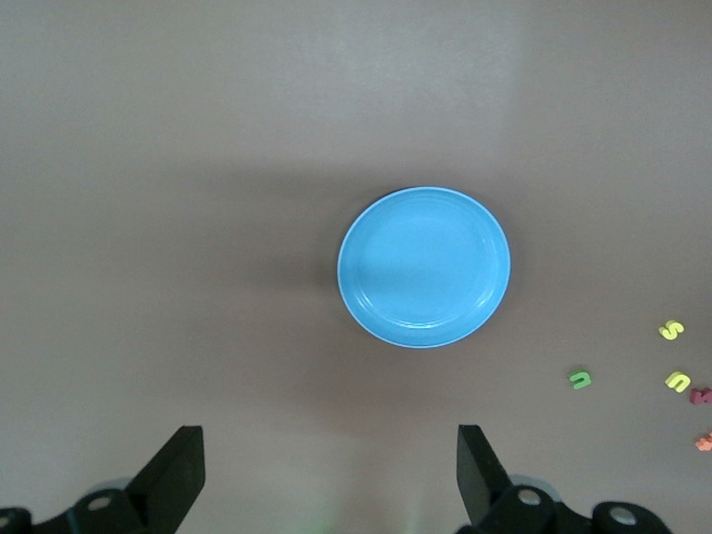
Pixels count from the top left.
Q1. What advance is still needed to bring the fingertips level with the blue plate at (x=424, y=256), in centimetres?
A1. Around 35.0 cm forward.

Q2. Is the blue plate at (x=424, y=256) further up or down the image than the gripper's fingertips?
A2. In the image, the blue plate at (x=424, y=256) appears further up.

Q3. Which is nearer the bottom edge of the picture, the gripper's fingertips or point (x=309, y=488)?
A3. Point (x=309, y=488) is nearer the bottom of the picture than the gripper's fingertips.

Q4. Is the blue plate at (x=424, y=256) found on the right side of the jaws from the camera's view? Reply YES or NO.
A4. YES

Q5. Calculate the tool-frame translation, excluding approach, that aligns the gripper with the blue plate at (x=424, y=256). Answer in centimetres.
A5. Shift 8.6 cm right and 5.0 cm up.

